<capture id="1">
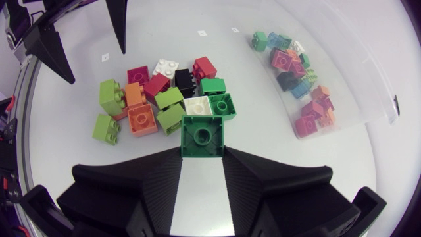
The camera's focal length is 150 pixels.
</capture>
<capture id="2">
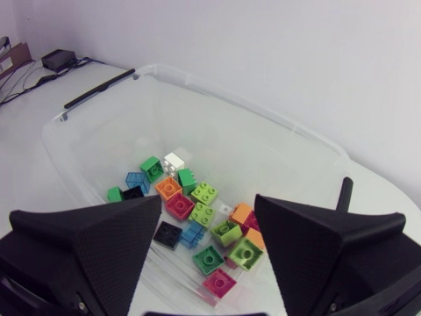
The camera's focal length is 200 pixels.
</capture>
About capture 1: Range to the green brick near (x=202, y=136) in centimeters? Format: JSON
{"value_cm": 10.9}
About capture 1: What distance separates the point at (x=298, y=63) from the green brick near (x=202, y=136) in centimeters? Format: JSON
{"value_cm": 17.7}
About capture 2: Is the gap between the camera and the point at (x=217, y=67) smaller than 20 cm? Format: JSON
{"value": false}
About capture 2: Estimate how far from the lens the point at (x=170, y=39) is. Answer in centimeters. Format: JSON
{"value_cm": 43.9}
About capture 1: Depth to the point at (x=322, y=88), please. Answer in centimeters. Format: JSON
{"value_cm": 14.7}
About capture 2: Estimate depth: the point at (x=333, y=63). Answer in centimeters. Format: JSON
{"value_cm": 30.7}
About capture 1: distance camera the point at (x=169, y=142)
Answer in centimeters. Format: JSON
{"value_cm": 18.4}
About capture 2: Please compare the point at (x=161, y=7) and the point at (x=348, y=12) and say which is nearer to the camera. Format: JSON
{"value": "point at (x=348, y=12)"}
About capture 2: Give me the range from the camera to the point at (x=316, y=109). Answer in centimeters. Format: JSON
{"value_cm": 38.1}
